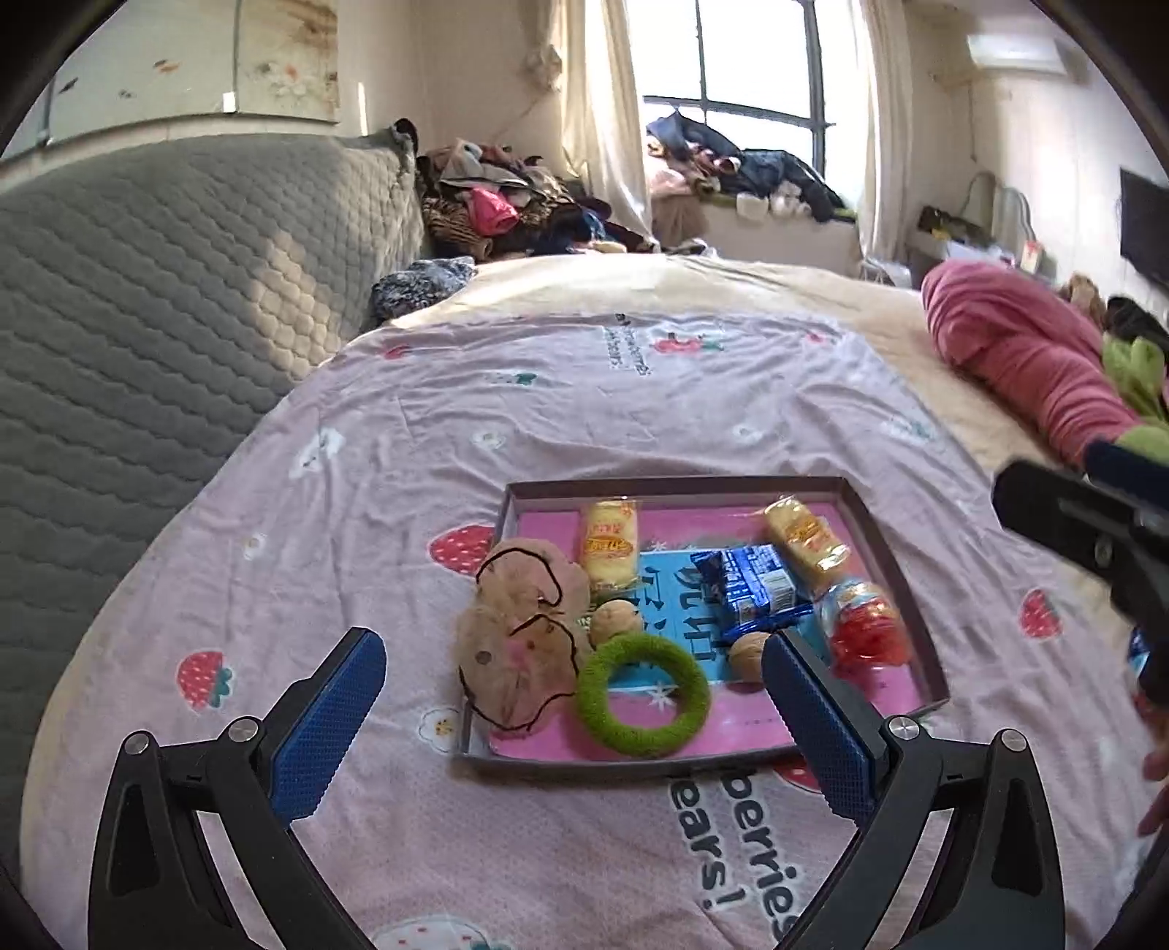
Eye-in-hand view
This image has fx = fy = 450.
On the image's horizontal axis, does the beige scrunchie seen at (516, 636) fall left or right of the red foil egg seen at (863, 633)? left
which way does the blue biscuit pack seen at (753, 585) need to move to get to the beige scrunchie seen at (516, 636)? left or right? left
Which way must the beige scrunchie seen at (516, 636) move to reach the shallow pink-lined box seen at (880, 559), left or right? right
Would the beige scrunchie seen at (516, 636) be too wide for fingers opened to 5 cm? Write 1 for yes and 0 for no. 1
